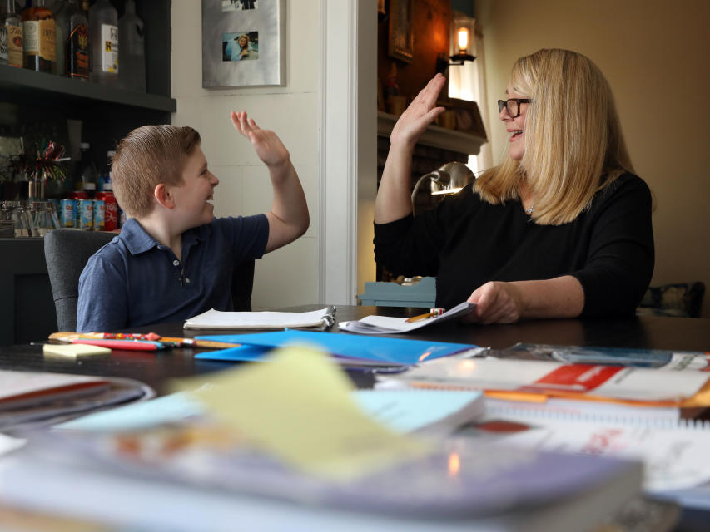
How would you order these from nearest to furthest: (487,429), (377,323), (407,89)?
(487,429) → (377,323) → (407,89)

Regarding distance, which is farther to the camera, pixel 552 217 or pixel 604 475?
pixel 552 217

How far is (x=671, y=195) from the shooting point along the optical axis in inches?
235

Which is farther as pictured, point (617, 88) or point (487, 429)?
point (617, 88)

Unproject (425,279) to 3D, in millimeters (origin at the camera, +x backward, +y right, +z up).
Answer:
(-2981, 254, -49)

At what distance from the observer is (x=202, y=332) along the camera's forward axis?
47.1 inches

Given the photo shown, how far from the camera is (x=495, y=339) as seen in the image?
42.7 inches

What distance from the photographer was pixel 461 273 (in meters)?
1.87

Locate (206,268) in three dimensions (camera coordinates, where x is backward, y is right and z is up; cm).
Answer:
(-188, -33, 0)

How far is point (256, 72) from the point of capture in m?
2.86

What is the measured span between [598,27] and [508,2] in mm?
766

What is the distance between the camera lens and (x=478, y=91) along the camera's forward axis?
6.24 meters

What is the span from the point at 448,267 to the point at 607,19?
4.83m

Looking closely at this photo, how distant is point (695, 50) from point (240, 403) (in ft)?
20.5

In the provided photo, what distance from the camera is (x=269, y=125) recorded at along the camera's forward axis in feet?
9.48

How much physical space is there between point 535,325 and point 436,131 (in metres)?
3.77

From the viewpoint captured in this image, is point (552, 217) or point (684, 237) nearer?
point (552, 217)

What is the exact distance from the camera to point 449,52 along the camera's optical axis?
5987mm

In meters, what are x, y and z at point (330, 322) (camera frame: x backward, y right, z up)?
(-1.28, -0.04, -0.09)

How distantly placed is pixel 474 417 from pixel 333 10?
2478 mm

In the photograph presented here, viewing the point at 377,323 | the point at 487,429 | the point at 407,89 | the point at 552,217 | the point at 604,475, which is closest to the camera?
the point at 604,475

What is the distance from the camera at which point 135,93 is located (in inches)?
111

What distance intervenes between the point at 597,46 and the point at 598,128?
4629mm
